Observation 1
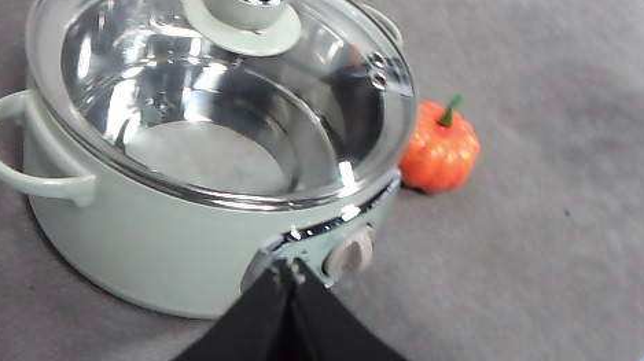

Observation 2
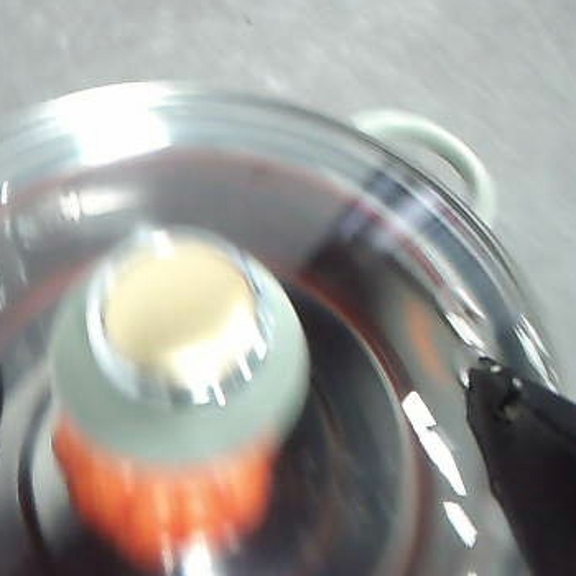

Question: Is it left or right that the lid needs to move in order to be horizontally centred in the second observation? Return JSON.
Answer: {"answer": "left"}

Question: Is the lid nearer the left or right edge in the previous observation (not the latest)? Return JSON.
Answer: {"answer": "left"}

